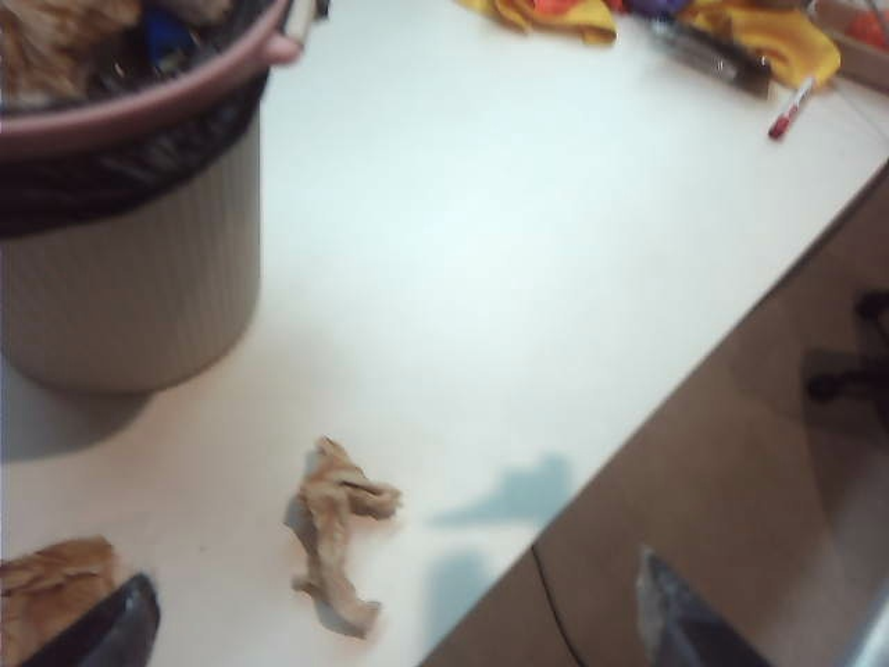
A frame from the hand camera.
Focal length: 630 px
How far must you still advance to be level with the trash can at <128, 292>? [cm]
24.4 centimeters.
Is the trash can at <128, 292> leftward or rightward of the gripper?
Left.
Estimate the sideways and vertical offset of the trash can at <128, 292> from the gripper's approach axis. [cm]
Left by 17.0 centimeters, down by 6.6 centimeters.
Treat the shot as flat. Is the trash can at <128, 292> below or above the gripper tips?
Above.
